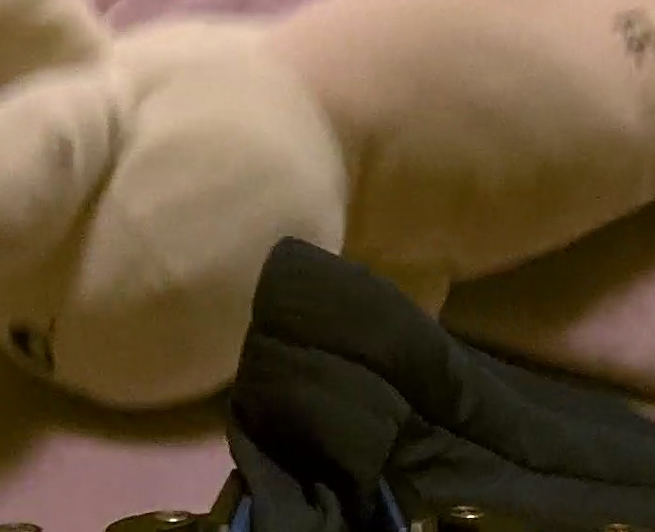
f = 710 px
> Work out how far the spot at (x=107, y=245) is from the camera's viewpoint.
24.9 cm.
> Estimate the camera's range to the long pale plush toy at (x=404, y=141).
27.7 cm.
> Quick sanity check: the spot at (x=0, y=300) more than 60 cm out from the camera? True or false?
False.
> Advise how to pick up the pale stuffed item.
grip a soft, narrow part gently
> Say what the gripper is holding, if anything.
The gripper is holding a piece of black, padded-looking fabric.
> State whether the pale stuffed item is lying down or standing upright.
lying down
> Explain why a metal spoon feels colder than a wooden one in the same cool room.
Metal conducts heat away from your hand faster than wood does.
